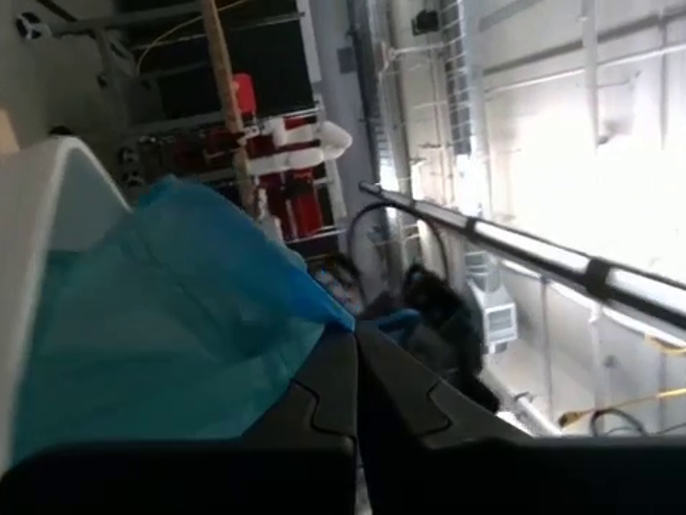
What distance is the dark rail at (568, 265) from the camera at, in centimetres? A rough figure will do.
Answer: The distance between the lens and the dark rail at (568, 265) is 218 cm.
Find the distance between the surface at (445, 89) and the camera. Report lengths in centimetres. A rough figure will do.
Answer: The camera sees the surface at (445, 89) at a depth of 428 cm.
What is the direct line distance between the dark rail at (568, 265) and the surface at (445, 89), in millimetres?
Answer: Taking depth into account, the dark rail at (568, 265) and the surface at (445, 89) are 2620 mm apart.
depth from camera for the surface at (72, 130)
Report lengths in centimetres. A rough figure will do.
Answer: From where the picture was taken, the surface at (72, 130) is about 265 cm away.
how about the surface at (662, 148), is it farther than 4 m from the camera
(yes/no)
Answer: no
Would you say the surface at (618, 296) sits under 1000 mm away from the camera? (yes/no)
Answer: no
